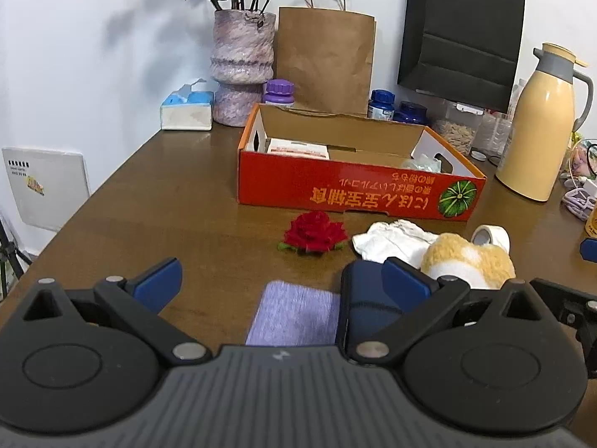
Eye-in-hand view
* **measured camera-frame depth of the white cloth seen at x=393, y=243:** 31.3 cm
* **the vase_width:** 12.2 cm
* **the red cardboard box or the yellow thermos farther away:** the yellow thermos
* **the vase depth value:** 56.0 cm
